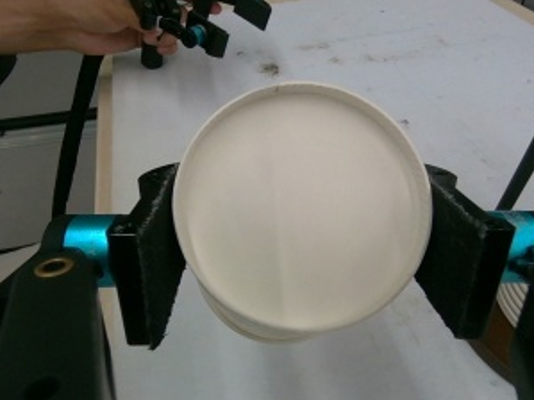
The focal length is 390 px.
The true width of the white paper cup at (302,190) is 6.0cm.
